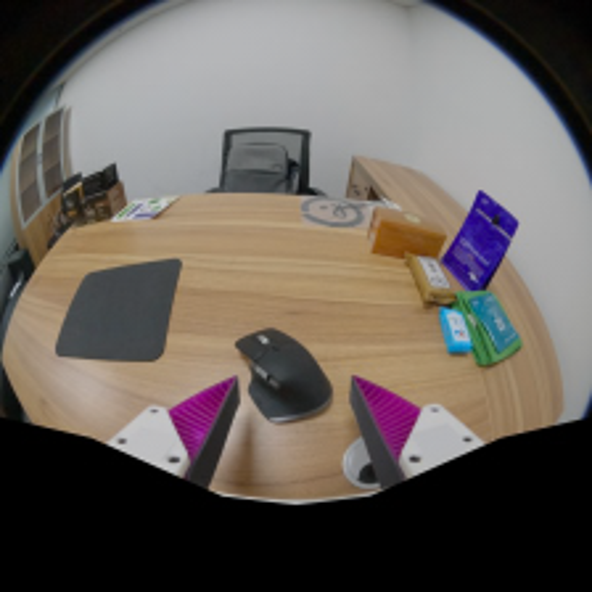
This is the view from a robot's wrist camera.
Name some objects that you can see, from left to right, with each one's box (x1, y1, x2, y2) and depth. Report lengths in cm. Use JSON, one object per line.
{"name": "black mouse pad", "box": [56, 259, 182, 362], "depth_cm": 28.8}
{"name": "paper booklet", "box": [111, 196, 180, 222], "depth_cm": 54.5}
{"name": "black office chair", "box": [209, 127, 325, 196], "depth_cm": 86.8}
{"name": "grey backpack", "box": [219, 143, 299, 193], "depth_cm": 88.3}
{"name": "black computer mouse", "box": [235, 328, 333, 423], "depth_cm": 20.8}
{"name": "brown cardboard box", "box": [367, 206, 447, 259], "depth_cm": 40.3}
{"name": "brown snack packet", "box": [404, 251, 455, 307], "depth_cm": 33.6}
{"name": "small blue packet", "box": [439, 307, 473, 354], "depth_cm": 28.5}
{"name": "purple package", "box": [441, 190, 518, 291], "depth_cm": 32.5}

